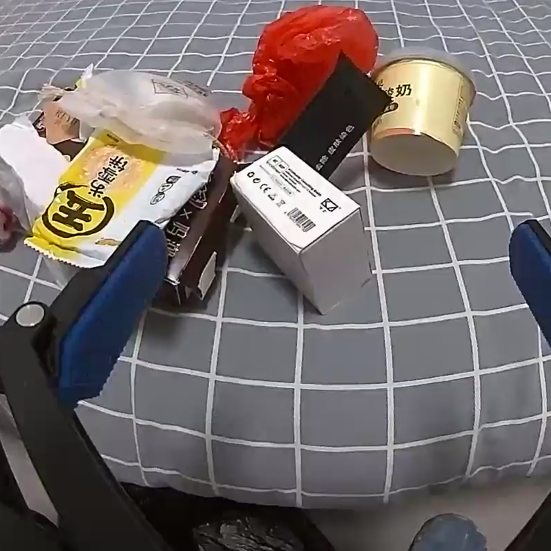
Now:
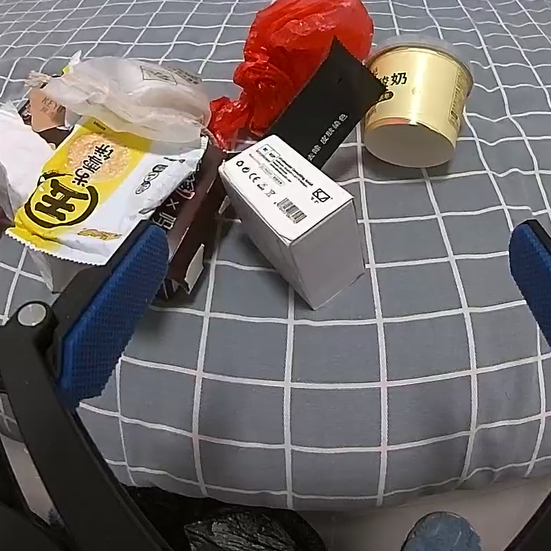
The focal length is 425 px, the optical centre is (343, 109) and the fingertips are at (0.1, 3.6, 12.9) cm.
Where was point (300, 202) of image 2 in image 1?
[309, 211]
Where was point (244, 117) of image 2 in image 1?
[253, 128]
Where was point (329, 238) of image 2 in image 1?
[337, 245]
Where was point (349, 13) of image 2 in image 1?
[354, 27]
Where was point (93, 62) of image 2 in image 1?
[104, 75]
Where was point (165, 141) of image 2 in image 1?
[177, 153]
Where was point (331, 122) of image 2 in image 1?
[338, 133]
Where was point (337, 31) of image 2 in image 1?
[343, 45]
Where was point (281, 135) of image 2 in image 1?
[290, 146]
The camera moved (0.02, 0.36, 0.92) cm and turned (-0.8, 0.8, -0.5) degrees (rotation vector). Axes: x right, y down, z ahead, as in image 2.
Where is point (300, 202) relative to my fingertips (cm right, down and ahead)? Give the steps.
In image 1: (309, 211)
Lens distortion: small
Corrected for the turn = (309, 211) rotated by (0.8, -0.8, 0.5) degrees = (302, 205)
Parallax in y = 205 - 202 = 3 px, too small to triangulate
Depth ≈ 19.8 cm
Right of the camera = (x - centre x) × depth / focal length = (300 - 343) × 19.8 / 425 = -2.0 cm
Down from the camera = (y - centre y) × depth / focal length = (202 - 109) × 19.8 / 425 = 4.3 cm
From the fingertips = (right, down, depth) - fingertips = (-2.0, 4.3, 19.8) - (0.1, 3.6, 12.9) = (-2.1, 0.7, 6.9) cm
Would the fingertips close on that exact spot? no
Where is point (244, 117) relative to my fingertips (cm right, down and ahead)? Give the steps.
In image 1: (253, 128)
Lens distortion: small
Corrected for the turn = (253, 128) rotated by (0.8, -0.8, 0.5) degrees = (247, 121)
Parallax in y = 121 - 117 = 4 px, too small to triangulate
Depth ≈ 32.2 cm
Right of the camera = (x - centre x) × depth / focal length = (244 - 343) × 32.2 / 425 = -7.5 cm
Down from the camera = (y - centre y) × depth / focal length = (117 - 109) × 32.2 / 425 = 0.6 cm
From the fingertips = (right, down, depth) - fingertips = (-7.5, 0.6, 32.2) - (0.1, 3.6, 12.9) = (-7.6, -3.0, 19.3) cm
Would the fingertips close on that exact spot? no
